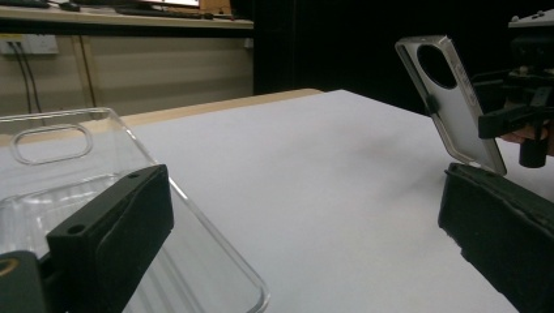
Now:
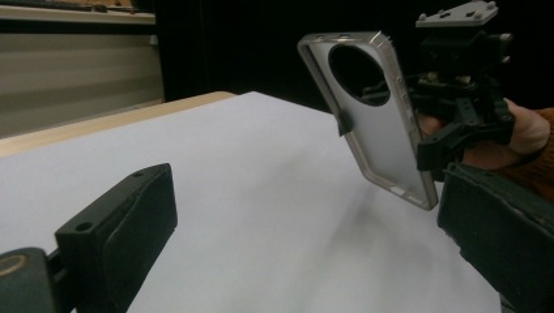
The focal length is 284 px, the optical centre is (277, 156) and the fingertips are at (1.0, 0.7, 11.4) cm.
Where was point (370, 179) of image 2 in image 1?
[453, 155]
